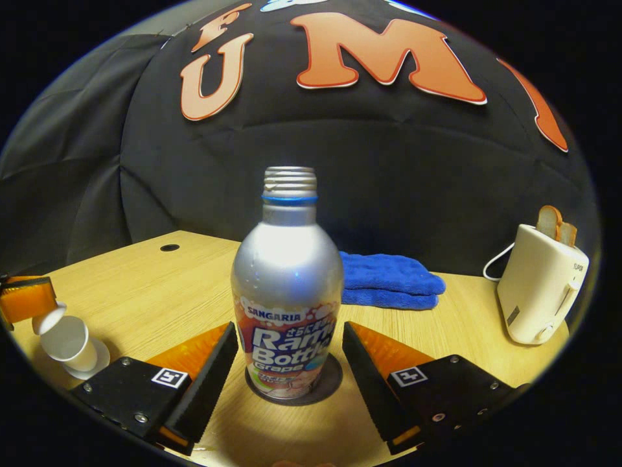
[INFO] point column 209, row 193 depth value: 18.9 inches
[INFO] larger camera distance point column 298, row 279 or point column 341, row 87: point column 341, row 87
[INFO] viewer distance to point column 279, row 124: 13.5 inches
[INFO] depth at point column 145, row 143: 19.5 inches
[INFO] viewer distance to point column 381, row 277: 11.1 inches
[INFO] point column 459, row 299 distance to camera: 10.5 inches
